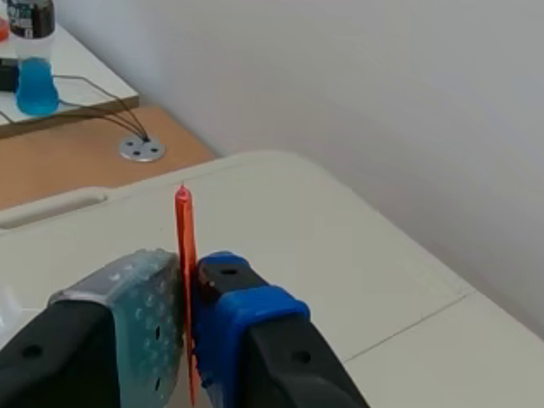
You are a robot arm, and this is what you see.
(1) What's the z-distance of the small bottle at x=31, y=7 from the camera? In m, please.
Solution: 1.015 m.
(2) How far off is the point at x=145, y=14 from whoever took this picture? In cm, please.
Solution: 116.1 cm.
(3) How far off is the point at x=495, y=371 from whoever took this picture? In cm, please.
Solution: 51.9 cm.
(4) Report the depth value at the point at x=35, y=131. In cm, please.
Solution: 109.4 cm.
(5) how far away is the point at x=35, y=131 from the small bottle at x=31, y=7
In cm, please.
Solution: 19.3 cm.
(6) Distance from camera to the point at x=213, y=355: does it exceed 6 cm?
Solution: Yes.
